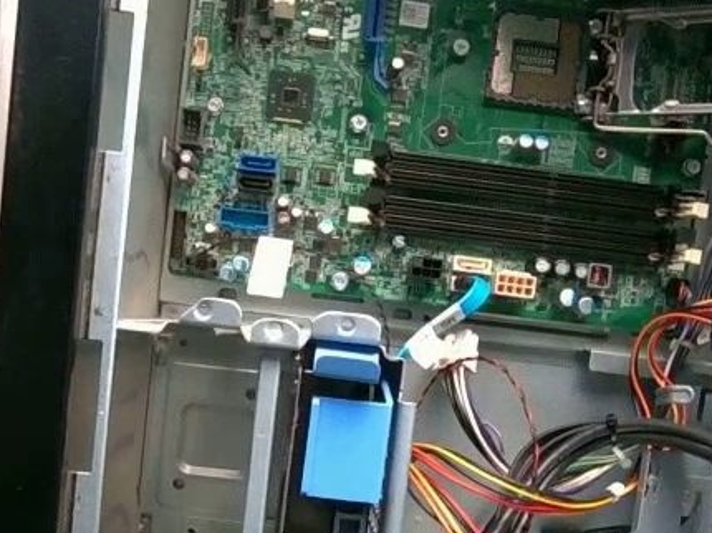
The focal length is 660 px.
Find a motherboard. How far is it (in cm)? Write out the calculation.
Location: (406, 129)
Edges: (182, 99), (707, 150)
Apparent size = √((707 − 182)² + (150 − 99)²) = 527 px
Real size ≈ 24.8 cm
Depth = focal length × real size ÷ apparent size = 660 × 24.8 ÷ 527 = 31.1 cm
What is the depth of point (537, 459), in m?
0.277
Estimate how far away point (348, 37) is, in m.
0.303
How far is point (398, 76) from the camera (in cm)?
30.4
